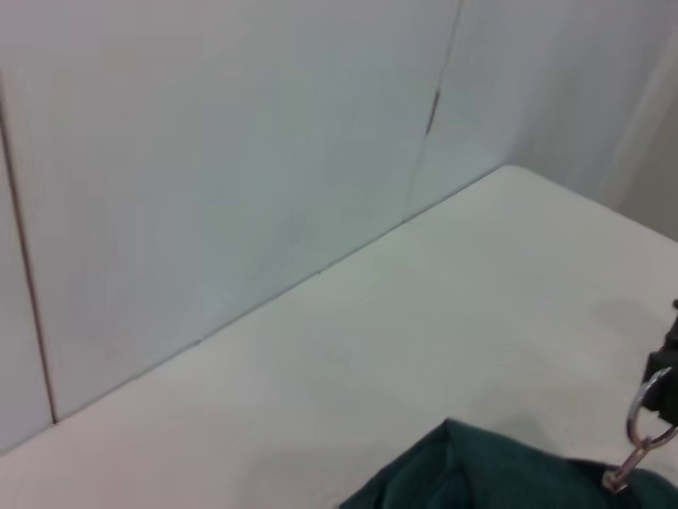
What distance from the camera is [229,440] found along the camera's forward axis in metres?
0.42

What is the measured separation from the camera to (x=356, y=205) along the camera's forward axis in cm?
55.8

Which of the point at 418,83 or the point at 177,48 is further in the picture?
the point at 418,83

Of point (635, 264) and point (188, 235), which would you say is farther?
point (635, 264)

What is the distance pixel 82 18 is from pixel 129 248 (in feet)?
0.46

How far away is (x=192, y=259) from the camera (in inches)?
16.92

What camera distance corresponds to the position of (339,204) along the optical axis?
1.754 ft

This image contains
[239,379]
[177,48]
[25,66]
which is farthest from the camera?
[239,379]

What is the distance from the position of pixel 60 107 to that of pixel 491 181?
55.0cm

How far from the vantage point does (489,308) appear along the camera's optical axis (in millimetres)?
572

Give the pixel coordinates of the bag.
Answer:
[476, 476]

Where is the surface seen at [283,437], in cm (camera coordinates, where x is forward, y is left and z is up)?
(43.0, 3.2, -12.0)

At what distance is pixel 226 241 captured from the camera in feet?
1.47

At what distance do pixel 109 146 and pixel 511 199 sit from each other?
1.663 feet

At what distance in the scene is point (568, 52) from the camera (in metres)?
0.72

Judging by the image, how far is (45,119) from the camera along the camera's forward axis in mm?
294

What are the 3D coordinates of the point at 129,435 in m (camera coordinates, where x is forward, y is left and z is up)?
(0.412, 0.128, -0.113)

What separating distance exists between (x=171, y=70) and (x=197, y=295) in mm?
176
